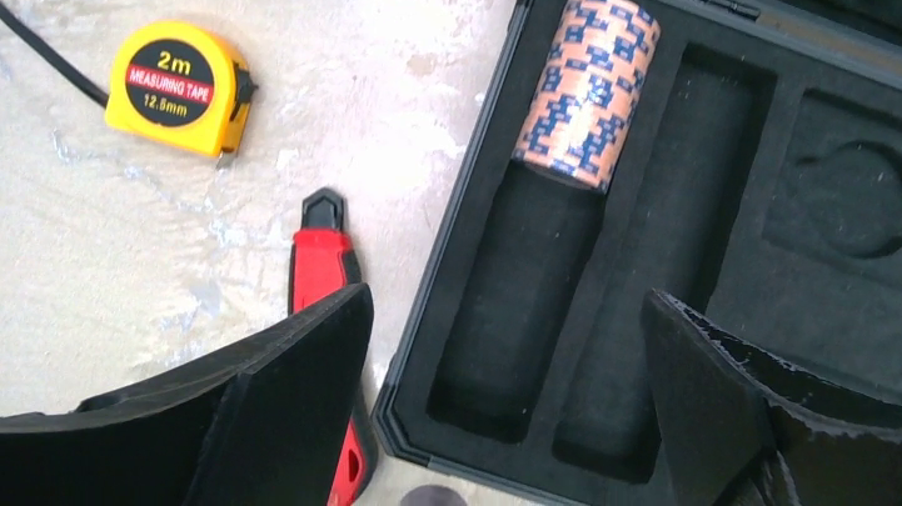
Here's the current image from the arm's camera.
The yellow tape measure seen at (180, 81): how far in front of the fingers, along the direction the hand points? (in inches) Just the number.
4.9
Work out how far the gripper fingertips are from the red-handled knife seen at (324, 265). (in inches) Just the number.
5.5
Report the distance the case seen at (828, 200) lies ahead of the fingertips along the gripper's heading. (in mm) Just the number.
79
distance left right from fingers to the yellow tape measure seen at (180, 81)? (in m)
0.153 left
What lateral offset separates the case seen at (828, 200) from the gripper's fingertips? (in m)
0.137 right
